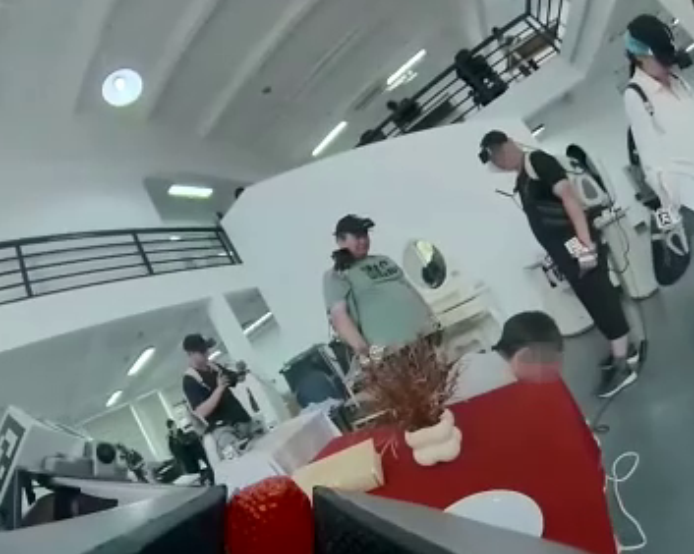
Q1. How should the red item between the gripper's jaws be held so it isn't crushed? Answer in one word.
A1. Gently

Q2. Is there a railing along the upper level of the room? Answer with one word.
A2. Yes

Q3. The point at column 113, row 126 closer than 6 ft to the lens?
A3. no

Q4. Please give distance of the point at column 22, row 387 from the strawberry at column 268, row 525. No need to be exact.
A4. approx. 14 ft

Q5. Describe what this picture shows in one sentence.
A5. A tilted view from a gripper holding a red, strawberry-like item shows a table with a red cover, a pale vase of dried stems and a white plate, with several people standing around a bright white room.

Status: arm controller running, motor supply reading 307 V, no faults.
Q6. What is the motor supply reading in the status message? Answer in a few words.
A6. 307 V

